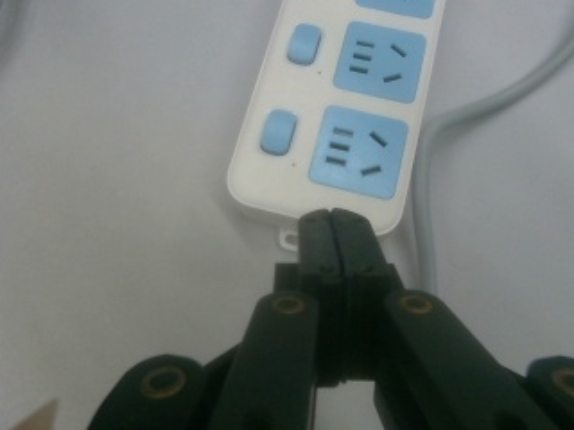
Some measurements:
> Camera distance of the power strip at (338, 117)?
15.8 centimetres
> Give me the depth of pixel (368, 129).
15.7 centimetres
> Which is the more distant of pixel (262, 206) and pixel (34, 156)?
Pixel (34, 156)
